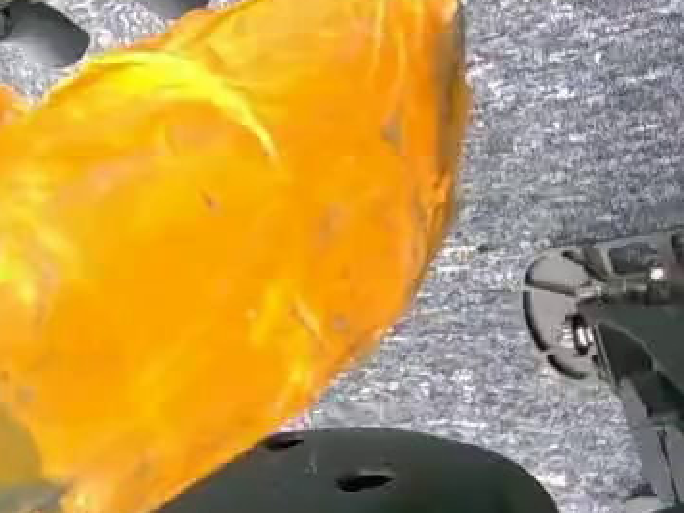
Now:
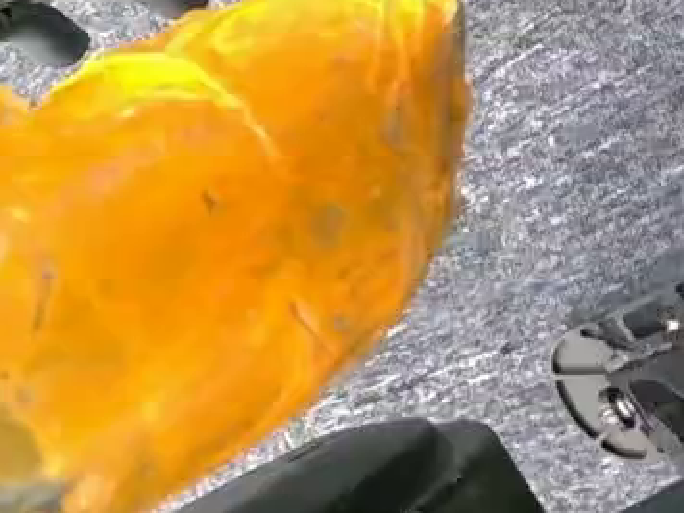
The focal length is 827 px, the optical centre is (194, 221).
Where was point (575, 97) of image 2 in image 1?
[638, 17]
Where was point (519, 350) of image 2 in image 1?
[497, 252]
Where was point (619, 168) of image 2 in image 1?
[657, 102]
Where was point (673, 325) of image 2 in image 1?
[658, 273]
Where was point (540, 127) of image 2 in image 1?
[591, 40]
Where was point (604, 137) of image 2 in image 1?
[652, 67]
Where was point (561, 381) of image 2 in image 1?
[529, 292]
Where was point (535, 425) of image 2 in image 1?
[490, 324]
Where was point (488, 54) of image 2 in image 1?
out of view
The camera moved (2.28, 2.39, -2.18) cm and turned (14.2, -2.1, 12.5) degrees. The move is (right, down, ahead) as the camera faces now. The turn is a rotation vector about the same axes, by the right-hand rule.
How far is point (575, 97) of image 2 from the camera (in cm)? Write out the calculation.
Match in image 1: (638, 17)
Lens distortion: small
Corrected for the turn = (638, 17) rotated by (-14.2, 2.1, -12.5) degrees = (626, 131)
Disparity in x = 626 - 575 = 51 px
Pixels from centre = 626 - 194 = 432 px
Depth = (focal length * move right - pixels from centre * move ahead) / disparity = (827 * 2.28 - 432 * (-2.18)) / 51 = (1885.56 - (-941.76)) / 51 = 2827.32 / 51 = 55.4 cm
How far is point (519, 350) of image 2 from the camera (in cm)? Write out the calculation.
Match in image 1: (497, 252)
Lens distortion: small
Corrected for the turn = (497, 252) rotated by (-14.2, 2.1, -12.5) degrees = (564, 389)
Disparity in x = 564 - 519 = 45 px
Pixels from centre = 564 - 194 = 370 px
Depth = (focal length * move right - pixels from centre * move ahead) / disparity = (827 * 2.28 - 370 * (-2.18)) / 45 = (1885.56 - (-806.6)) / 45 = 2692.16 / 45 = 59.8 cm
